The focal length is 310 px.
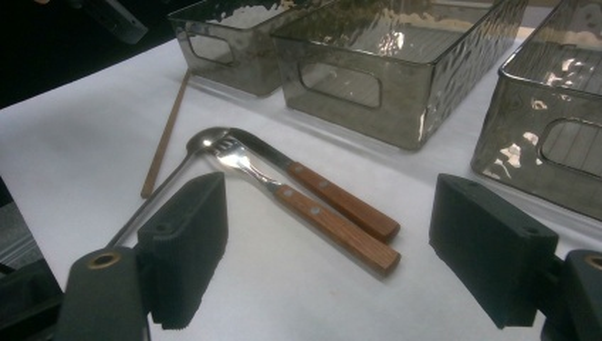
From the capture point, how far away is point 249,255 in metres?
0.20

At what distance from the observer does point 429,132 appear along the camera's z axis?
0.25 meters

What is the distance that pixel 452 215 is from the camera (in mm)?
89

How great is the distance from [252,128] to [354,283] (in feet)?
0.61

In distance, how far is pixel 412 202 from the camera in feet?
0.71

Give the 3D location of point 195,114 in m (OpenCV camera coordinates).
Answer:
(-0.117, -0.063, 0.344)

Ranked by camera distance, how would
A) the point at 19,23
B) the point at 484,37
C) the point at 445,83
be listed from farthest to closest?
the point at 19,23
the point at 484,37
the point at 445,83

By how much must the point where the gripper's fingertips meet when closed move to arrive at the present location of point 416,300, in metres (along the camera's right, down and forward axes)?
(0.055, 0.065, 0.056)

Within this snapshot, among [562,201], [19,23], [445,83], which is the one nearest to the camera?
[562,201]

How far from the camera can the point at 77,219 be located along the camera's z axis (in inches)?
9.83

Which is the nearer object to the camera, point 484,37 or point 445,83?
point 445,83

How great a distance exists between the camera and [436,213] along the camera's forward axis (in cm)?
9.7

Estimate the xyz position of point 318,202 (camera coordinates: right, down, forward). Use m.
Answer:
(0.013, 0.023, 0.223)

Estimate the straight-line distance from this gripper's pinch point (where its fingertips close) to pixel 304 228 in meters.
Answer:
0.11

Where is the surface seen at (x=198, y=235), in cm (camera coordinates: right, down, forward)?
(-2.5, 1.6, 7.7)

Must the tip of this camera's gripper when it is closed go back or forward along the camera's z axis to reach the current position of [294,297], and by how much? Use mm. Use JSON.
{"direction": "forward", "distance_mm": 66}

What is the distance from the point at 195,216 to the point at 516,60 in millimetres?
219

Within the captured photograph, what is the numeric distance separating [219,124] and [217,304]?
19.4 cm

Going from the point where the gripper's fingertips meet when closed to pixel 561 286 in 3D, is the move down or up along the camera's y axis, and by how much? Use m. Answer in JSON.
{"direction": "down", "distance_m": 0.017}

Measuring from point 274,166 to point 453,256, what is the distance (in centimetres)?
18.6

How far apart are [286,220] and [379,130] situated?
0.11 metres

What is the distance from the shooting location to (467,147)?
0.25 m

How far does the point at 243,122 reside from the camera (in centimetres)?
31.8

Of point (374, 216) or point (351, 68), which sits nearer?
point (374, 216)

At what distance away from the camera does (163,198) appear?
252 mm

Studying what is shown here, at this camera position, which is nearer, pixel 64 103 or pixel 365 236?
pixel 365 236

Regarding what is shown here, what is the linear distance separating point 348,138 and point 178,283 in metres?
0.23
